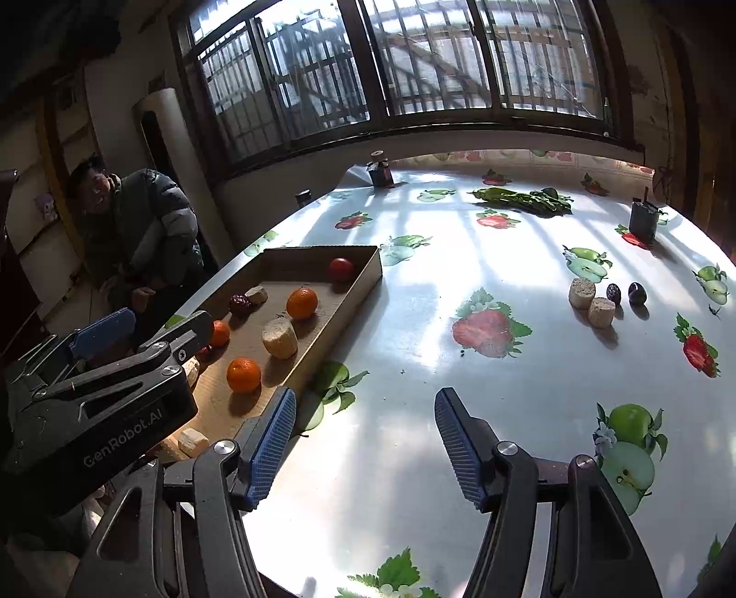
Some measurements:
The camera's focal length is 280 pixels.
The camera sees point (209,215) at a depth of 1685mm.
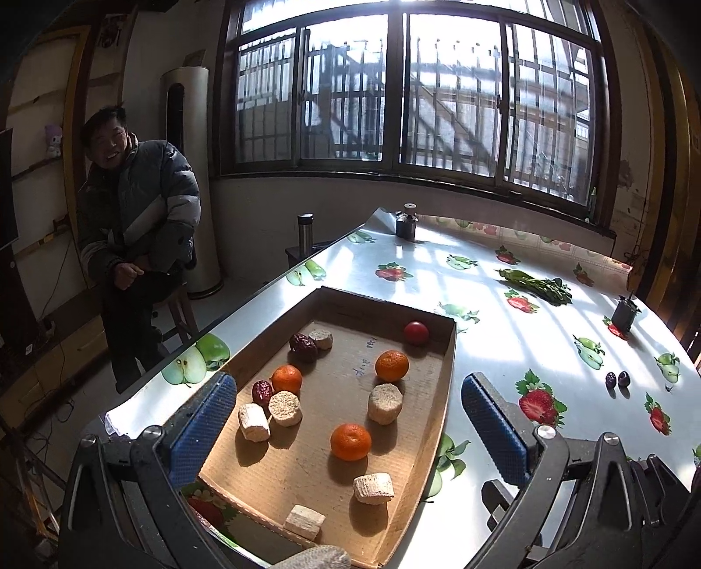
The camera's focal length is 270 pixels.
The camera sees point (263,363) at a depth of 297mm.
